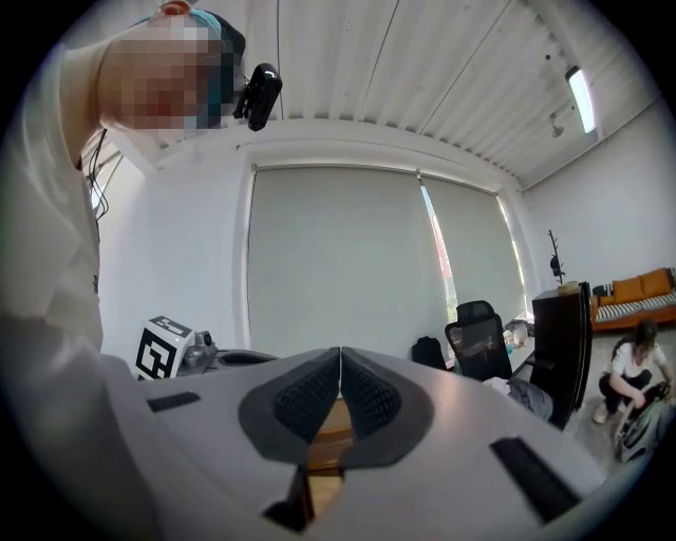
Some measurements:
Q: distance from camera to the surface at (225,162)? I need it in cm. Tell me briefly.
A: Approximately 109 centimeters.
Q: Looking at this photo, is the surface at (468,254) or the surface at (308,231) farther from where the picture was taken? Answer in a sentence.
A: That would be the surface at (468,254).
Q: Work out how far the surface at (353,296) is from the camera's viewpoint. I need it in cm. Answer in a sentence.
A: It's about 125 centimeters away.
